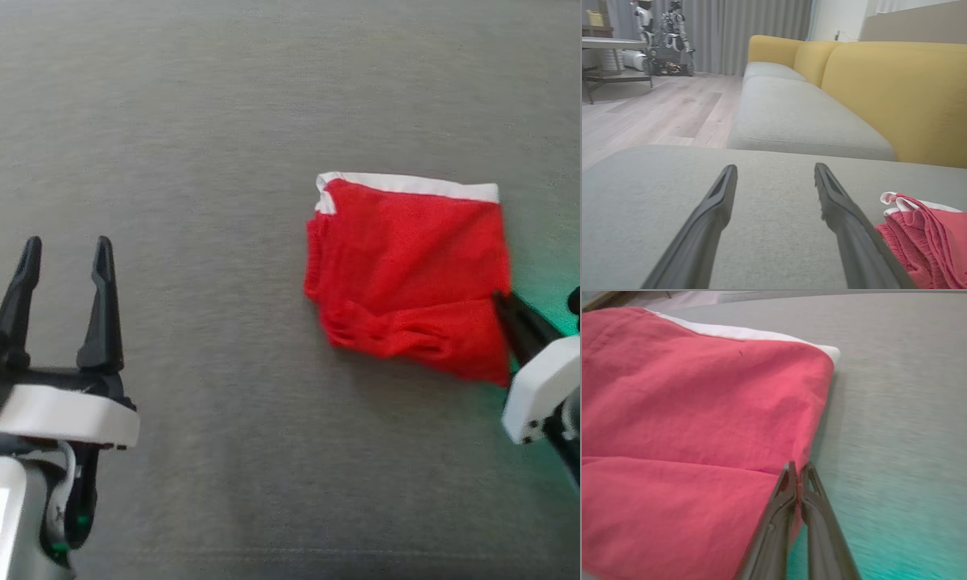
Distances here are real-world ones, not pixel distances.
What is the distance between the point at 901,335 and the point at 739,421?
154mm

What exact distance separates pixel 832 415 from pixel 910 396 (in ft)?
0.17

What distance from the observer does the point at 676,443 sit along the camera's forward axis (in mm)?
138

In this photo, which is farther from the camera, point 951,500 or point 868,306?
point 868,306

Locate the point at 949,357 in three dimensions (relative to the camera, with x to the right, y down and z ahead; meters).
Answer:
(0.127, -0.058, 0.133)

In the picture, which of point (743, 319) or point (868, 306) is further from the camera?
point (743, 319)

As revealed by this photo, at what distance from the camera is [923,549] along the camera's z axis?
0.244 ft

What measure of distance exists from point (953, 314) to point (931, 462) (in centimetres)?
16.9

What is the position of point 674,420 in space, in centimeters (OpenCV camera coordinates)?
(-6.9, -1.0, 14.6)

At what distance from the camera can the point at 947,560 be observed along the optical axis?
70 millimetres

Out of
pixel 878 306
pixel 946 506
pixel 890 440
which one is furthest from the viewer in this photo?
pixel 878 306

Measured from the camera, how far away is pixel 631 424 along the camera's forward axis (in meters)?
0.15

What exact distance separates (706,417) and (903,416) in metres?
0.13

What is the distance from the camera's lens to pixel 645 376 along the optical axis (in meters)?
0.17

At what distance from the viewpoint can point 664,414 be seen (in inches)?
5.83

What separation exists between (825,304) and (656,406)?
216 mm

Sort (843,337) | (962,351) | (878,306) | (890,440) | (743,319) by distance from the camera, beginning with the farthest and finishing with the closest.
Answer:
(743,319) > (878,306) > (843,337) > (962,351) > (890,440)

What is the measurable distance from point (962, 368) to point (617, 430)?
9.61 inches

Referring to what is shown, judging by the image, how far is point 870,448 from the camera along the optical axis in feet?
0.35

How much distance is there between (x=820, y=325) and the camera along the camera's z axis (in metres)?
0.20

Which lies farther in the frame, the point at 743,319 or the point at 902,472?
the point at 743,319

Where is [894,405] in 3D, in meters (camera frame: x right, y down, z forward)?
(0.076, -0.019, 0.119)

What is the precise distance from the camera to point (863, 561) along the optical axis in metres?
0.08
